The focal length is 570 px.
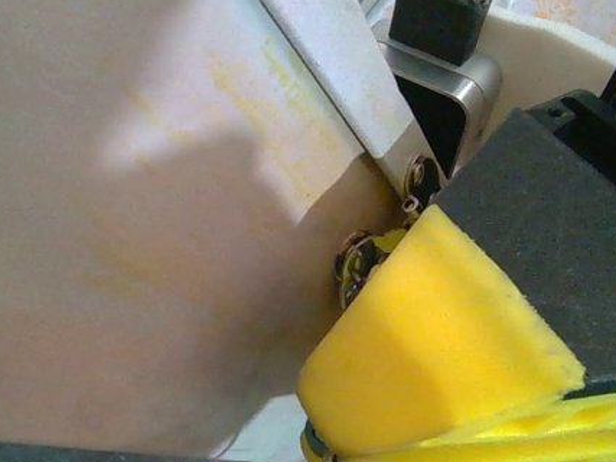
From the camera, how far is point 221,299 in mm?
96

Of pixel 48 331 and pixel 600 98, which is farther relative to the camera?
pixel 600 98

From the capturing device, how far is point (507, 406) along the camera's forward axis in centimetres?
7.6

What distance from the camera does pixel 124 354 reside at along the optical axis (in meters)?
0.084

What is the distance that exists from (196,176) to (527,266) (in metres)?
0.050

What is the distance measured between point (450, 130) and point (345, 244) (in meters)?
0.054

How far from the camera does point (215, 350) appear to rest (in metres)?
0.101

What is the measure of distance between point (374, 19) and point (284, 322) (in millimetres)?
762

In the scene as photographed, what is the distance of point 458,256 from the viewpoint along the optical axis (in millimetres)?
85

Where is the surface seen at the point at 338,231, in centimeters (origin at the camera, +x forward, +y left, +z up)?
(11.4, -0.6, 0.0)

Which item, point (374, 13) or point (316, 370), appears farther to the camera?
point (374, 13)

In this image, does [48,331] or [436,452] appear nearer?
[48,331]

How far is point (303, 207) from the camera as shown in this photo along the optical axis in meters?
0.103

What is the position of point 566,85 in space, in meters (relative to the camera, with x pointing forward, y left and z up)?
(0.150, -0.066, 0.037)

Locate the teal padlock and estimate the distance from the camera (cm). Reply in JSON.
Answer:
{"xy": [319, 441], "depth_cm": 9.7}

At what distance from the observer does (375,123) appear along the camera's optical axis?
10.3 centimetres

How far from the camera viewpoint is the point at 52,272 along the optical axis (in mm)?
69

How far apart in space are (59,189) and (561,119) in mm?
93
